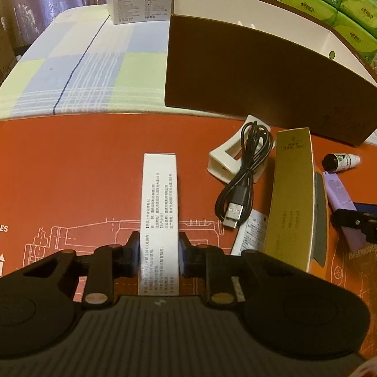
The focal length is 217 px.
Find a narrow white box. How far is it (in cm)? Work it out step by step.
Position in the image: (159, 209)
Opposite edges: (140, 224), (178, 224)
Size in the image = 178 - 140 = 38 px
Real size ~ 2.5 cm
Depth = focal length * real size / size in the image = 217 * 2.5 / 38 = 14.3 cm
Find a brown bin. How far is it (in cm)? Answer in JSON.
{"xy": [267, 78], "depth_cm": 19.0}
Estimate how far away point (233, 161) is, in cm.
19.1
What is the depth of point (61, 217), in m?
0.187
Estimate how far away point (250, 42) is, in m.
0.155
